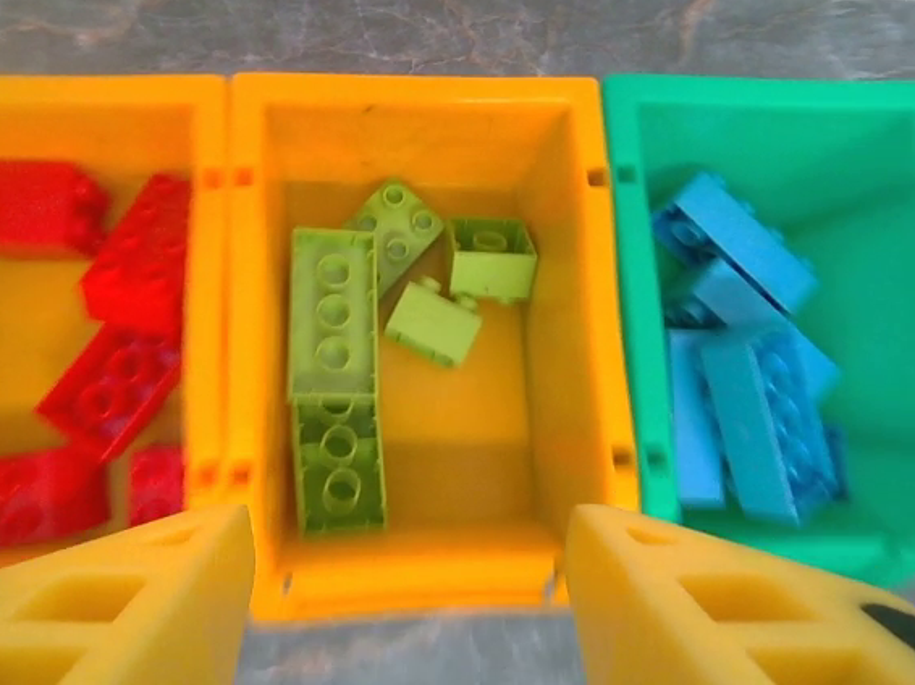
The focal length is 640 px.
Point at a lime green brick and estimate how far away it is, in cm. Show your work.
Location: (493, 256)
Opposite edges: (451, 260), (535, 260)
Span in pixels = 535 − 451 = 84 px
True span ≈ 3.3 cm
Distance from the camera = focal length × true span ÷ span in pixels = 640 × 3.3 ÷ 84 = 25.1 cm
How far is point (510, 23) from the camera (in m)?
0.30
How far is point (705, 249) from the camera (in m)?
0.26
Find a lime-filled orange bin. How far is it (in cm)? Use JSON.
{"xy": [500, 441], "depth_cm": 26.2}
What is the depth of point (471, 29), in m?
0.29
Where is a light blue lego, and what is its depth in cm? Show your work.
Location: (705, 223)
Opposite edges: (676, 197), (793, 310)
Span in pixels = √((793 − 676)² + (310 − 197)²) = 163 px
True span ≈ 6.3 cm
Distance from the camera = focal length × true span ÷ span in pixels = 640 × 6.3 ÷ 163 = 24.7 cm
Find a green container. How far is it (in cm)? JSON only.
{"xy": [823, 155], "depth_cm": 24.2}
